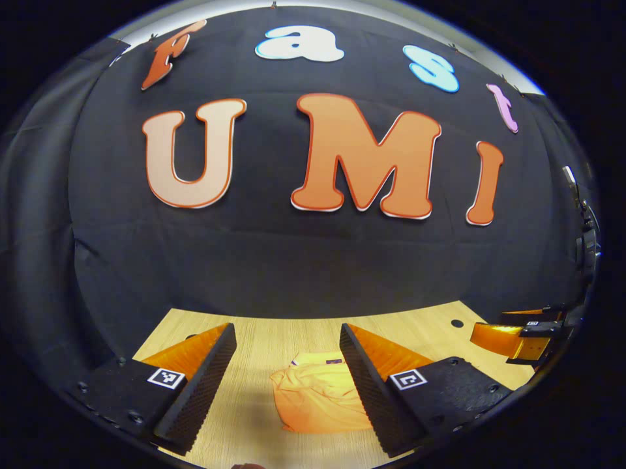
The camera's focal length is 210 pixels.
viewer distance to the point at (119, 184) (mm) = 383
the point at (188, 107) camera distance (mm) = 353
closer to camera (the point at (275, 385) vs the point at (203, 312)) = point at (275, 385)
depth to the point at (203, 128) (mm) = 379
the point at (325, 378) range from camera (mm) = 381
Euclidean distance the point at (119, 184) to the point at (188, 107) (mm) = 316
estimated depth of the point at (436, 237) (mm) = 533
